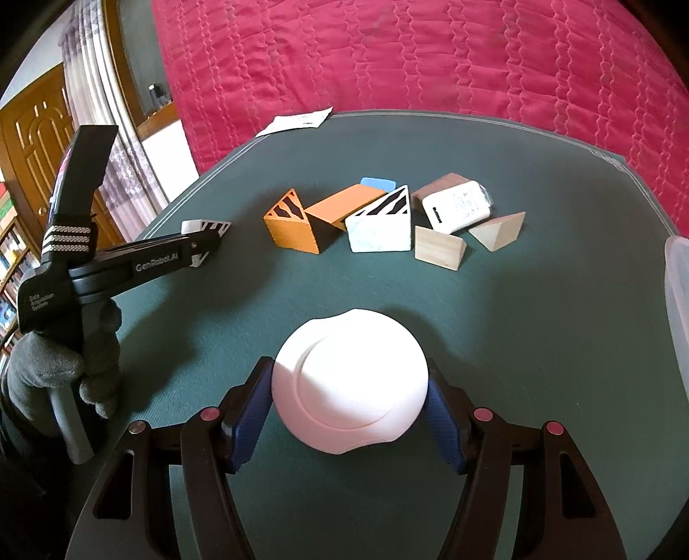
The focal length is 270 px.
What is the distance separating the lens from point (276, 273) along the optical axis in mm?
188

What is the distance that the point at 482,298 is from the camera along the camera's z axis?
144mm

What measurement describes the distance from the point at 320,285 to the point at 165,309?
13.9cm

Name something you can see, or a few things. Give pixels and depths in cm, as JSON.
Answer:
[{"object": "striped wedge", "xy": [291, 226], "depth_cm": 18.1}, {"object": "plain slab", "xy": [345, 205], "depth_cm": 17.6}]

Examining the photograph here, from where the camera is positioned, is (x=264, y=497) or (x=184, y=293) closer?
(x=264, y=497)

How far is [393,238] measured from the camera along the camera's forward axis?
0.172 meters

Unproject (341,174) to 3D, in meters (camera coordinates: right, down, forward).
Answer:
(-0.005, -0.129, 0.272)

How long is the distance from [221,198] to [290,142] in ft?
0.551

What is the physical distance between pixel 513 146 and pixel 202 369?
43.5 centimetres

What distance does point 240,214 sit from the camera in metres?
0.258

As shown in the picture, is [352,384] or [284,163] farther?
[284,163]

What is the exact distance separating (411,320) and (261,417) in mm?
93

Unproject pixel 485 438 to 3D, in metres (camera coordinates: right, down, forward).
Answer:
(0.040, 0.042, 0.060)

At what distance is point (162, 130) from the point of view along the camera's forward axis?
1123mm

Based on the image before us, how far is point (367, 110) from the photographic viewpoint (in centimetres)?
45.0

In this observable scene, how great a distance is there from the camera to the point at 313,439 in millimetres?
92

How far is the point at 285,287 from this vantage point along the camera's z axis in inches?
6.99

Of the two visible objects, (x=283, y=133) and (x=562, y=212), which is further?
(x=283, y=133)
